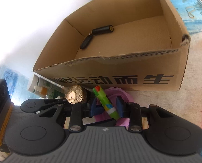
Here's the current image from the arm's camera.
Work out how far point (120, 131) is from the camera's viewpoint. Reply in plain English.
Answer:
Point (120, 131) sits 0.056 metres from the camera.
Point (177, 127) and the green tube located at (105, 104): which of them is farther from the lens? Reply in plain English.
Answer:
In terms of distance to the camera, between point (177, 127) and the green tube located at (105, 104) the larger belongs to the green tube located at (105, 104).
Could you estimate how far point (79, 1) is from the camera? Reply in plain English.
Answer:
Point (79, 1) lies at roughly 0.986 metres from the camera.
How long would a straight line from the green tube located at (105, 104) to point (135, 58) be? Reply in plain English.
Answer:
A string stretched from the green tube located at (105, 104) to point (135, 58) would measure 0.089 metres.
